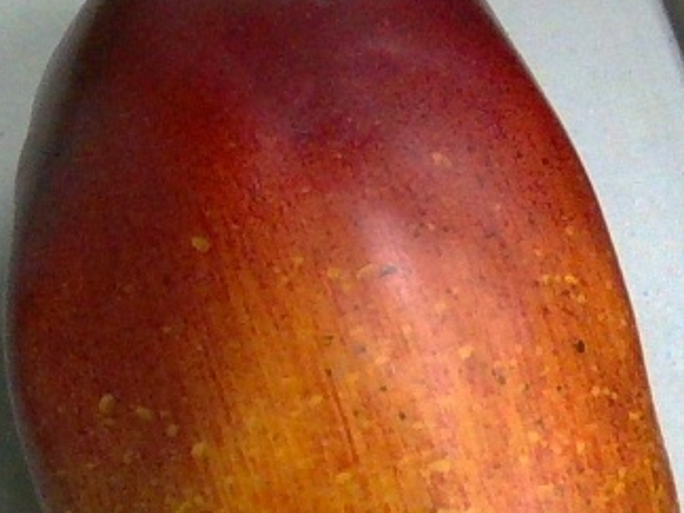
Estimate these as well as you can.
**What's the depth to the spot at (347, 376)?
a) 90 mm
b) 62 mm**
b

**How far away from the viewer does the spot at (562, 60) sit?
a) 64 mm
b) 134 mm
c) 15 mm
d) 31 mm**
b

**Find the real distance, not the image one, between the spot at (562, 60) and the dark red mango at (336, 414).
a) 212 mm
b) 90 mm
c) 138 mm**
b

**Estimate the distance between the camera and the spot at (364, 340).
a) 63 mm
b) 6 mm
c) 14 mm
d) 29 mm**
a

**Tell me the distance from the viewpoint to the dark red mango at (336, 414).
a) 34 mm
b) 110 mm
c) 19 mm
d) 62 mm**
d

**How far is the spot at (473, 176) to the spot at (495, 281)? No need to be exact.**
9 mm

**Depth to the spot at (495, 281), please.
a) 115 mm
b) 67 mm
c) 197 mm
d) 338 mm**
b

